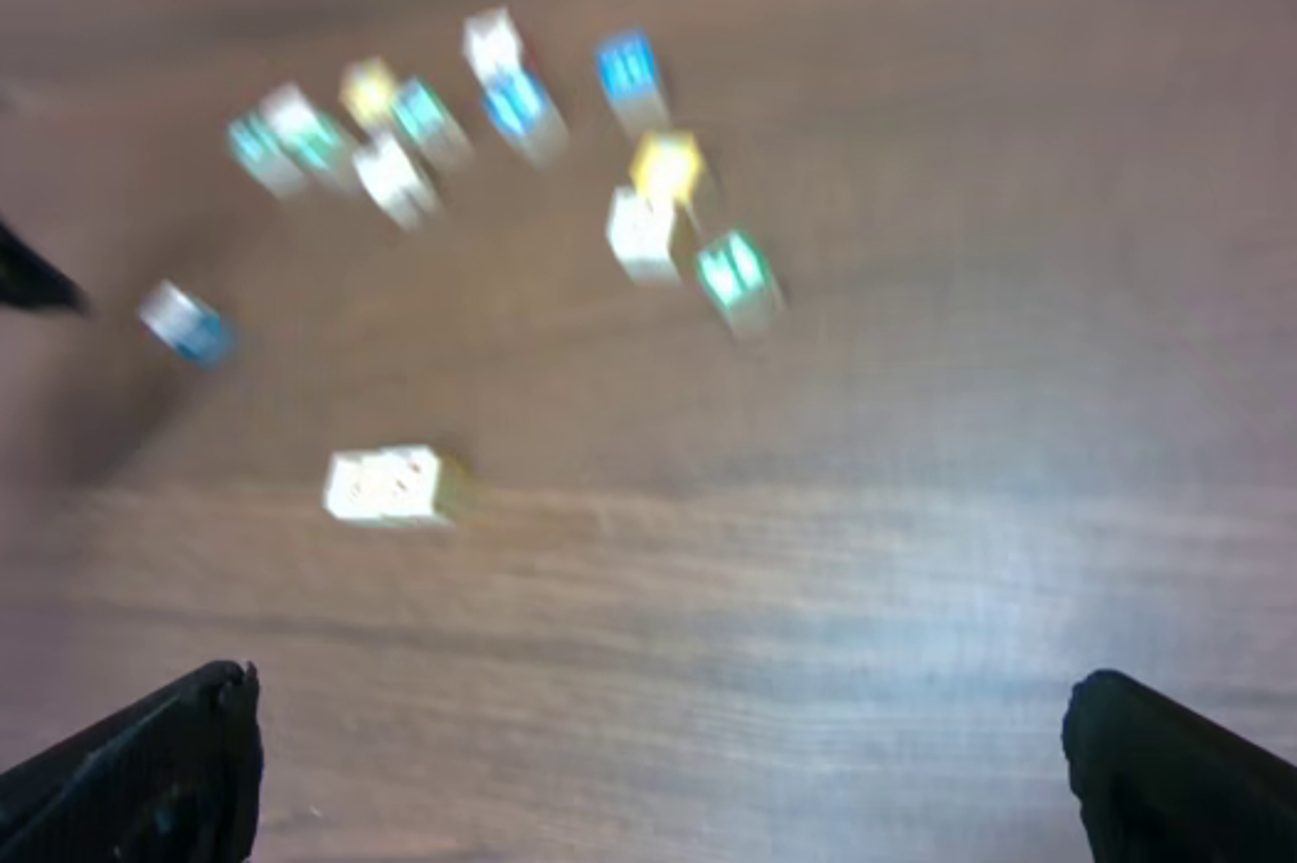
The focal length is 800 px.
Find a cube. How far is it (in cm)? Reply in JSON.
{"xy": [733, 267], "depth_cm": 38.1}
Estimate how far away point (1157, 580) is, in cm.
30.3
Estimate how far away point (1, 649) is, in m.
0.492
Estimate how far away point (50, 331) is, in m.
0.598
